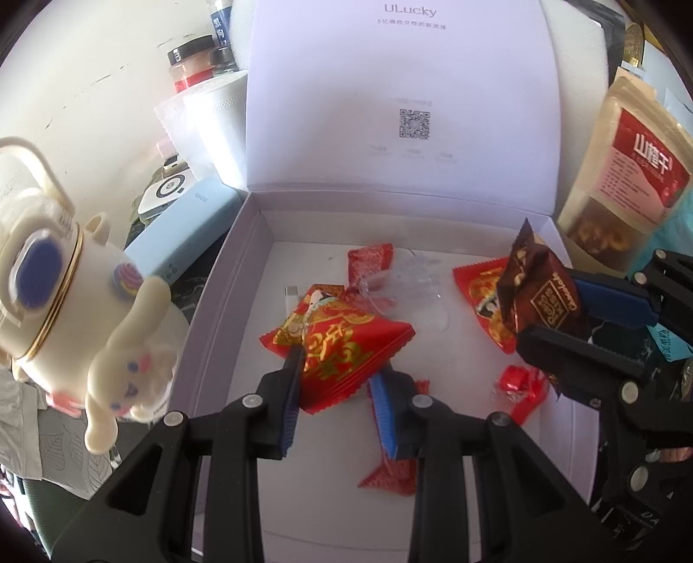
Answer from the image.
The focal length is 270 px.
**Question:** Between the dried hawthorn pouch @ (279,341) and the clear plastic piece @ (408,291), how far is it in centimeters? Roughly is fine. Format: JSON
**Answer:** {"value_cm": 10}

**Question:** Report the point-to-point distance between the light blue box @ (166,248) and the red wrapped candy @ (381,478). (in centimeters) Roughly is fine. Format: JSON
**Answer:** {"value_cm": 23}

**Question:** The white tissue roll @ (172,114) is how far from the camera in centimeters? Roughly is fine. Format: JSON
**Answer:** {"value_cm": 18}

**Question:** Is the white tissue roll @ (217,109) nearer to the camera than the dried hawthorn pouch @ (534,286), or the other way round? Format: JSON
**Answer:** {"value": "dried hawthorn pouch"}

